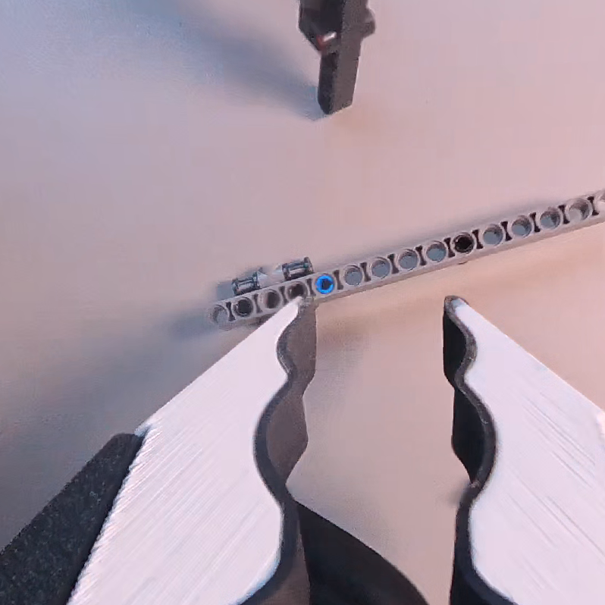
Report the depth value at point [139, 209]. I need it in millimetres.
approximately 206 millimetres
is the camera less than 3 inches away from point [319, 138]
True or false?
false
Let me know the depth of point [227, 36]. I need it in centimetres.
approximately 20.6 centimetres
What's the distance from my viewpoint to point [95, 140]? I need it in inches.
approximately 8.4 inches
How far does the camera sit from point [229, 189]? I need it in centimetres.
approximately 20.0 centimetres
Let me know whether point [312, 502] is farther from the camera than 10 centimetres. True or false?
true
